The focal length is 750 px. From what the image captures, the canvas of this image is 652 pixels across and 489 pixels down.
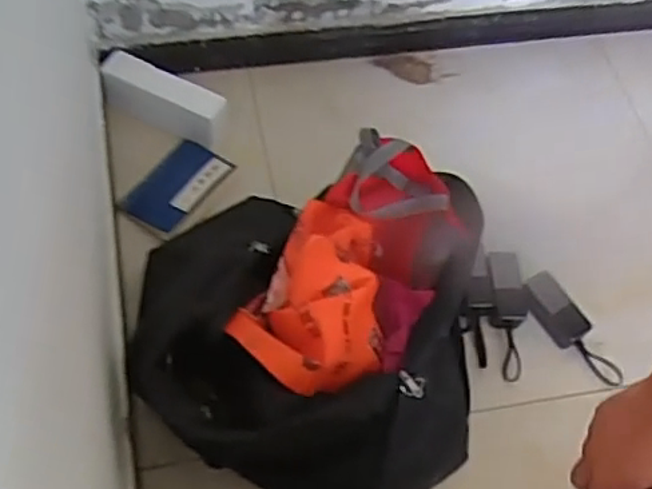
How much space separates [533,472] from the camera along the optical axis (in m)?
1.182

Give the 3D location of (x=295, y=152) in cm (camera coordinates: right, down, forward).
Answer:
(-6.6, -19.9, 162.0)

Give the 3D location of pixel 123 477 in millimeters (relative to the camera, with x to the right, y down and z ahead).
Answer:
(-295, 340, 1079)

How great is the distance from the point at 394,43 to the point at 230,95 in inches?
13.24

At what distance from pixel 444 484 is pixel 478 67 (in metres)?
0.813

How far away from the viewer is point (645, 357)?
1259mm

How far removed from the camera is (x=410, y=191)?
110.5cm

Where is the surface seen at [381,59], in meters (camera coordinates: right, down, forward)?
(0.108, -0.364, 1.477)

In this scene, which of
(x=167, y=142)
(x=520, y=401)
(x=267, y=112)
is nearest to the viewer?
(x=520, y=401)

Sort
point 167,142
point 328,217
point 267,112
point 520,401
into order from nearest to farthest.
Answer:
point 328,217
point 520,401
point 167,142
point 267,112

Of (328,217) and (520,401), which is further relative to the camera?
(520,401)

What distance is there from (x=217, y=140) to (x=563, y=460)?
2.638 feet

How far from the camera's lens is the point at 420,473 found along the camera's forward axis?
1136 mm

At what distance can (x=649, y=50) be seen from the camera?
1533 mm

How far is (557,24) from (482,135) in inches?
10.25

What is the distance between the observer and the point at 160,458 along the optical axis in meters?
1.159

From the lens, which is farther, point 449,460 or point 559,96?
point 559,96

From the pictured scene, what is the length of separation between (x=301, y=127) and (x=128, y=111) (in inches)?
14.23

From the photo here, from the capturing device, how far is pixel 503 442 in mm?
1210

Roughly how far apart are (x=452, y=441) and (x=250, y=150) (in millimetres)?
643

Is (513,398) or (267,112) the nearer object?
(513,398)

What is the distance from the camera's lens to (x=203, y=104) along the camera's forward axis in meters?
1.337

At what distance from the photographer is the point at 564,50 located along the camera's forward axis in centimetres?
151.8
